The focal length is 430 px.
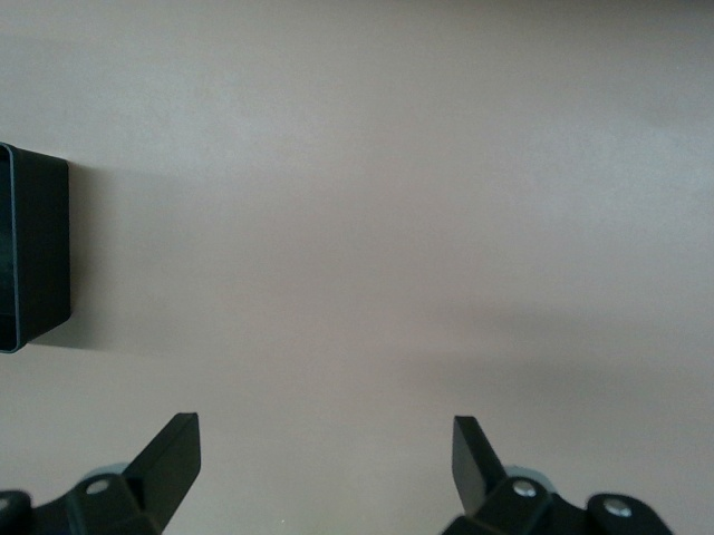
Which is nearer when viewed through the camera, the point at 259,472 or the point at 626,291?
the point at 626,291

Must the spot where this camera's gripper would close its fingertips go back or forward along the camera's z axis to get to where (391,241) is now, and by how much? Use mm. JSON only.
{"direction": "forward", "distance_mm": 403}

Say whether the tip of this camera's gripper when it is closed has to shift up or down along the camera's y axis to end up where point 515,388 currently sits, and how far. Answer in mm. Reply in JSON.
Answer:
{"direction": "down", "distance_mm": 105}

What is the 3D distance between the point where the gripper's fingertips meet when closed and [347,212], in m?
0.420

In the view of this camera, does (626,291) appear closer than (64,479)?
Yes

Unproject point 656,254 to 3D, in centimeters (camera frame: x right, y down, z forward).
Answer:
(38.8, -1.9, 56.0)

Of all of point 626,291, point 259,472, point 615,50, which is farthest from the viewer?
point 259,472

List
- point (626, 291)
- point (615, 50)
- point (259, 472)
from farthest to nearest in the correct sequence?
1. point (259, 472)
2. point (626, 291)
3. point (615, 50)

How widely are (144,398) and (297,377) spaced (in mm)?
224

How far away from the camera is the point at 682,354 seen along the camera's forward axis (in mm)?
580

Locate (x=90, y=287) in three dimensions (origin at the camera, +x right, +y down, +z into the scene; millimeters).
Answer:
(-369, 24, 588)

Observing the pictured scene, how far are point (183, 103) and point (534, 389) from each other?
1.976ft

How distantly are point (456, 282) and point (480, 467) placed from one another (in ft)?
1.538

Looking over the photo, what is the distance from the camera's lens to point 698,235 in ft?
1.818

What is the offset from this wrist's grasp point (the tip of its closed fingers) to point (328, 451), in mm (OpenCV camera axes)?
(-34, 203, 454)

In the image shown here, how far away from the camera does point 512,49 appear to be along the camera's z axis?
52.5 cm

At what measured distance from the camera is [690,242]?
0.556 metres

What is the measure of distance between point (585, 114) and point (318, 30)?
347mm

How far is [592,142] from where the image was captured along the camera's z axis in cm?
53.9

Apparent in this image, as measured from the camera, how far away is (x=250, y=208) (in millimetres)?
565

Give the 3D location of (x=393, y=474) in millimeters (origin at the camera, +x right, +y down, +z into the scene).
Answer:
(48, 296, 620)

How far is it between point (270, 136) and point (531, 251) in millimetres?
369

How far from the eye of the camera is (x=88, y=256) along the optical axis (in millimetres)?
581

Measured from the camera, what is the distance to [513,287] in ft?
1.876

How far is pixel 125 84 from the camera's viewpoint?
54.4 cm

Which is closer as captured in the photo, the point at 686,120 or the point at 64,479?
the point at 686,120

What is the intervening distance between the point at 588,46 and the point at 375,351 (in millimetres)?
469
